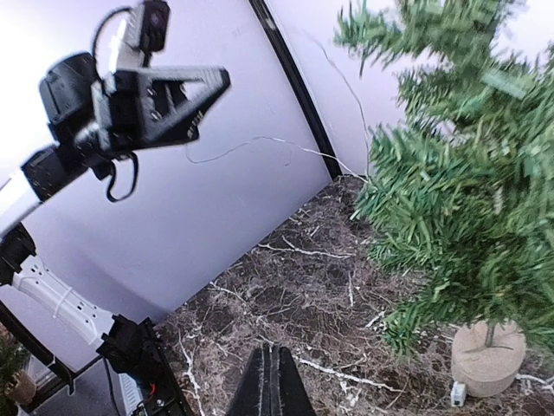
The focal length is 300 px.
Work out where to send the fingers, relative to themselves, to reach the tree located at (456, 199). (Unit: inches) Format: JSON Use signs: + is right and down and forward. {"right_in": 4.5, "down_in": -1.0, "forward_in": 3.3}
